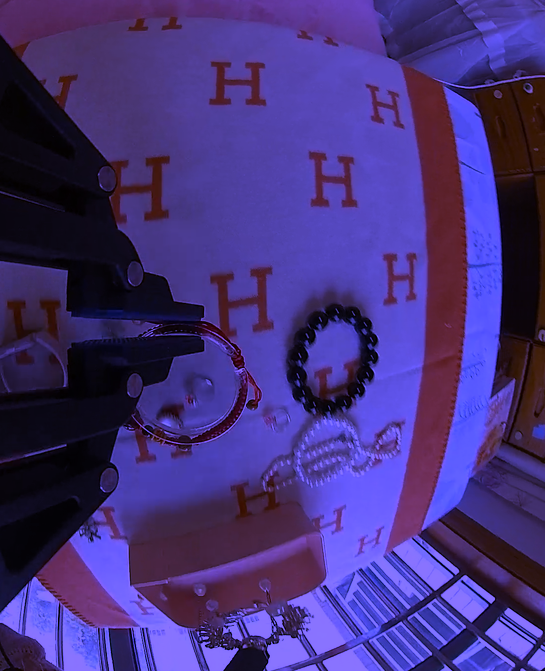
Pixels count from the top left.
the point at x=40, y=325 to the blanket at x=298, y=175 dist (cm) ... 21
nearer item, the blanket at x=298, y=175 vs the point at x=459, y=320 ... blanket at x=298, y=175
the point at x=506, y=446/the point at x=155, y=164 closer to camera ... point at x=155, y=164
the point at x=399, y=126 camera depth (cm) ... 23
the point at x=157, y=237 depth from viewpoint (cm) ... 18
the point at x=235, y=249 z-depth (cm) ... 20
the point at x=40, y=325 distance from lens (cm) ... 16
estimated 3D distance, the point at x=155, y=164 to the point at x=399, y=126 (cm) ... 23
